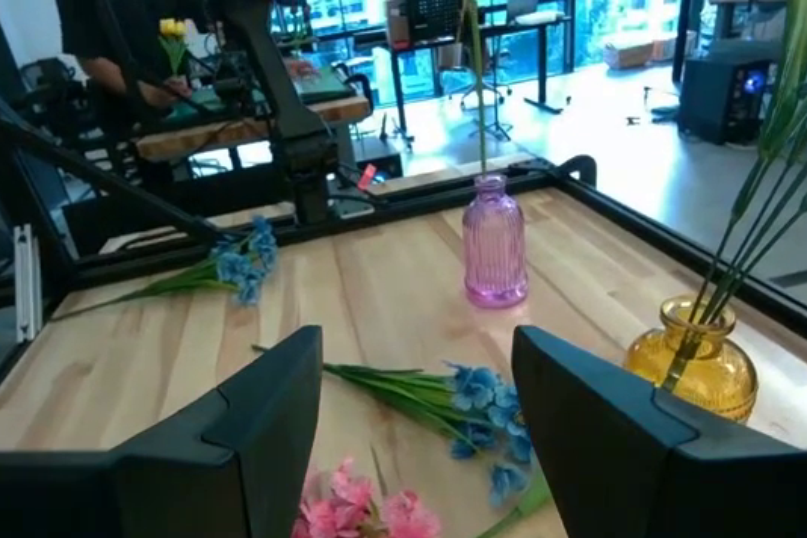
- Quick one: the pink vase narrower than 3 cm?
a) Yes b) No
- b) No
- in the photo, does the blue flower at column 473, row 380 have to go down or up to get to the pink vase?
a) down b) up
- b) up
